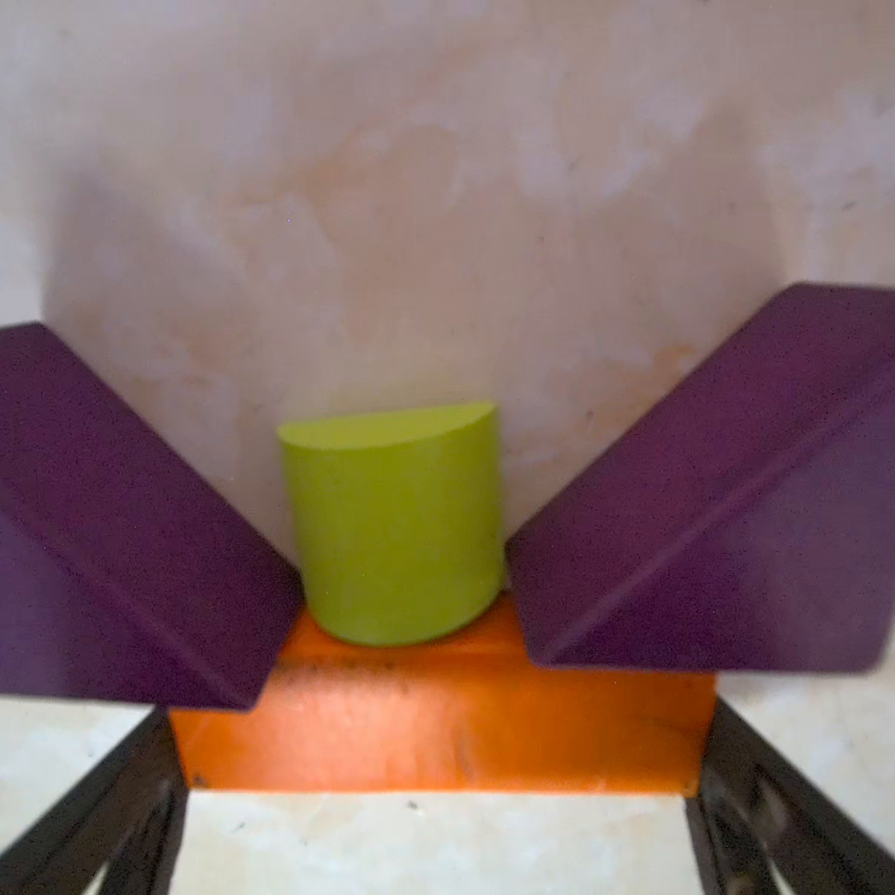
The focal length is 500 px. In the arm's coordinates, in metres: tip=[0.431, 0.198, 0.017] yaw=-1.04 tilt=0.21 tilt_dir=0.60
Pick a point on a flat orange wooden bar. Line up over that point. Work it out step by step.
Flat orange wooden bar: at (440, 729)
Going straight down, the gripper lands at: (419, 729)
Gap right in the image ~ 0.003 m
Gap up in the image ~ 0.012 m
Image right, in the arm's axes = (cos(yaw), sin(yaw)) = (cos(-1.04), sin(-1.04)) = (0.506, -0.862)
Image up, in the arm's axes = (-sin(yaw), cos(yaw)) = (0.862, 0.506)
Move = gap right * image right + gap up * image up = 0.003 * (0.506, -0.862) + 0.012 * (0.862, 0.506) = (0.012, 0.003) m
New position = tip + move = (0.431, 0.198) + (0.012, 0.003) = (0.443, 0.201) m
Length of the move = sqrt(0.012**2 + 0.003**2) = 0.012 m
Lined up before the move (within 0.02 m)? 0.012 < 0.02, so yes
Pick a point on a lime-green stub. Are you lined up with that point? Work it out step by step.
Lime-green stub: at (393, 527)
Going straight down, the gripper lands at: (419, 729)
Gap right in the image ~ -0.004 m
Gap up in the image ~ 0.045 m
Image right, in the arm's axes = (cos(yaw), sin(yaw)) = (cos(-1.04), sin(-1.04)) = (0.506, -0.862)
Image up, in the arm's axes = (-sin(yaw), cos(yaw)) = (0.862, 0.506)
Move = gap right * image right + gap up * image up = -0.004 * (0.506, -0.862) + 0.045 * (0.862, 0.506) = (0.037, 0.026) m
New position = tip + move = (0.431, 0.198) + (0.037, 0.026) = (0.468, 0.224) m
Length of the move = sqrt(0.037**2 + 0.026**2) = 0.045 m
Lined up (within 0.02 m)? 0.045 >= 0.02, so no
